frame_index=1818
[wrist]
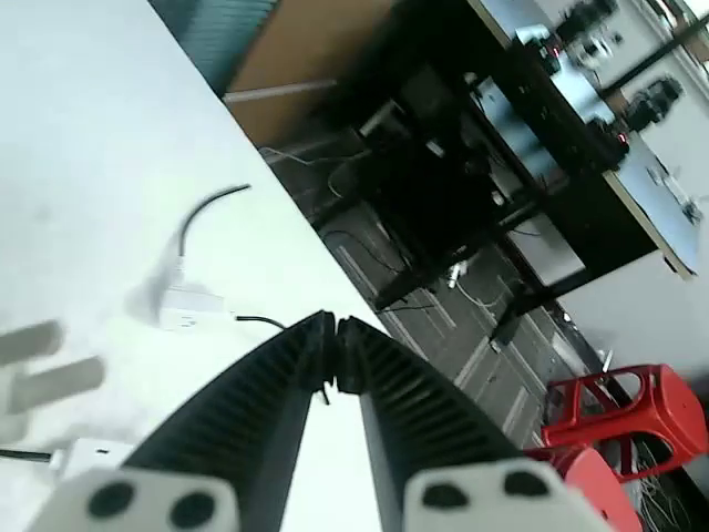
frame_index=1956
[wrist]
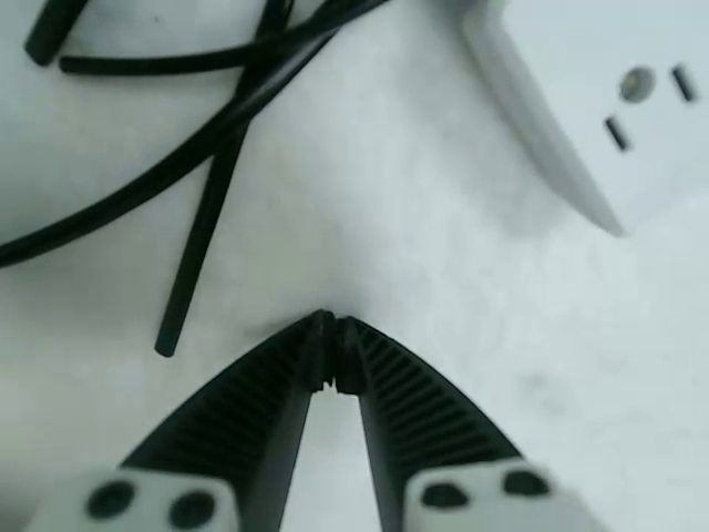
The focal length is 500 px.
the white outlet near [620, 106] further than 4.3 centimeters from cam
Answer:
yep
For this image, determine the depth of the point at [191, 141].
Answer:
10.6 centimeters
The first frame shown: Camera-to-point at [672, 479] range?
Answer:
228.3 centimeters
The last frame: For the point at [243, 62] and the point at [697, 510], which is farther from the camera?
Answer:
the point at [697, 510]
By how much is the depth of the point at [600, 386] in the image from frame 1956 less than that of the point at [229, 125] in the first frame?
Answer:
48.9 centimeters
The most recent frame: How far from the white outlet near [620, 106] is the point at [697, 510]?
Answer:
13.6 centimeters
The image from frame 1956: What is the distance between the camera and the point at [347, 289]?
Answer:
12.5 centimeters
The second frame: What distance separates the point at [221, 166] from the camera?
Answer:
11.0 centimeters
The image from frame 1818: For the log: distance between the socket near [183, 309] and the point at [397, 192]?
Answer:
131.5 centimeters
